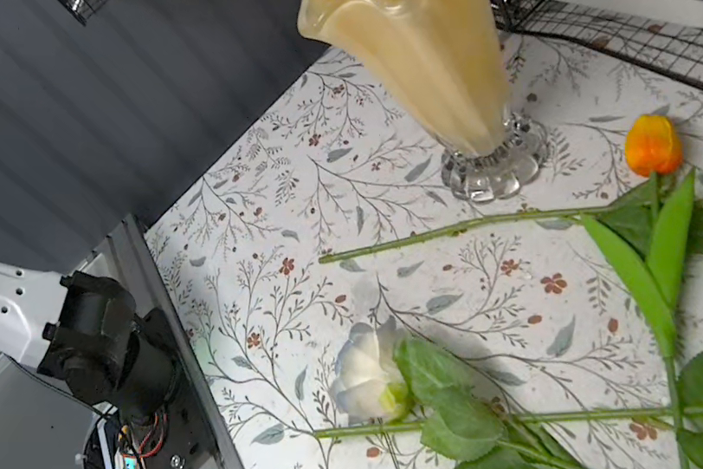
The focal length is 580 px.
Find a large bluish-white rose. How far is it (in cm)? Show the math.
Position in the image: (373, 394)
Edges: (335, 378), (397, 368)
Apparent size = sqrt((397 - 335)^2 + (378 - 368)^2) = 63 px
Actual size: about 4.4 cm
Distance from the camera = focal length * actual size / apparent size = 580 * 4.4 / 63 = 40.5 cm
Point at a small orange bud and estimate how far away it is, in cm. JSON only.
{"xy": [650, 141], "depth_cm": 41.0}
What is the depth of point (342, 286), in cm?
53.9
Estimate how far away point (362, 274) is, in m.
0.534
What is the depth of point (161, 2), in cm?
73.8
